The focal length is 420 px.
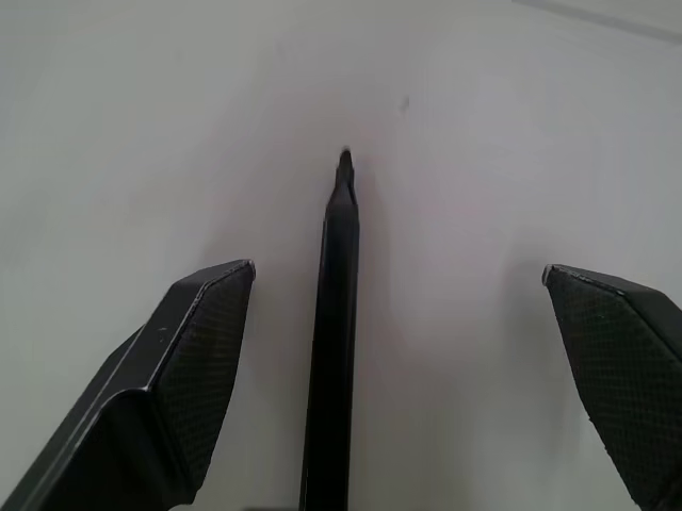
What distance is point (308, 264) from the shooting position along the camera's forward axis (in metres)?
0.105

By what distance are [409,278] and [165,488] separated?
68mm

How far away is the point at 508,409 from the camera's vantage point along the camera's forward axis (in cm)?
9.5

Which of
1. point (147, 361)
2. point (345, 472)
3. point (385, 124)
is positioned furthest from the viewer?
point (385, 124)

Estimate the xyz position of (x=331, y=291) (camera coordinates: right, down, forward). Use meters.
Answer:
(-0.001, 0.008, 0.096)

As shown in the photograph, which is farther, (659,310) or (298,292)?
(298,292)

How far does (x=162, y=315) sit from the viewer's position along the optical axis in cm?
6.7

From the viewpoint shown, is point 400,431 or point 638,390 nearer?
point 638,390

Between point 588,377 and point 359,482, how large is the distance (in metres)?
0.051

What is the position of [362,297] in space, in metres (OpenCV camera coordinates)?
(0.007, 0.010, 0.103)

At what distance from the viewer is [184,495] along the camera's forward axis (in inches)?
2.59

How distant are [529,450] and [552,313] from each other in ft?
0.109

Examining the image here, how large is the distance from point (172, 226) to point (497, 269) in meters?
0.084

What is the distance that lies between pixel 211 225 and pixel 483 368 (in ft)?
0.247

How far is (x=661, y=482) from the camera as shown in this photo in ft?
0.209

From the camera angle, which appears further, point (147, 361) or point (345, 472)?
point (345, 472)

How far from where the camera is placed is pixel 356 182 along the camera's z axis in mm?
114

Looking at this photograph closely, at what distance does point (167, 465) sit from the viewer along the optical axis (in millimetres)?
63

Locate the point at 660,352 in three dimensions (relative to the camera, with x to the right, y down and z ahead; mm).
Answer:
(49, 15, 63)

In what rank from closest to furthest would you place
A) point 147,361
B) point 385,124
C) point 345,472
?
point 147,361, point 345,472, point 385,124

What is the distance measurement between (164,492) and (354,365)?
47mm

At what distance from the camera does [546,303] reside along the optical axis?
0.105m

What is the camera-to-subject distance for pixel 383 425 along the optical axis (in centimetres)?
9.3
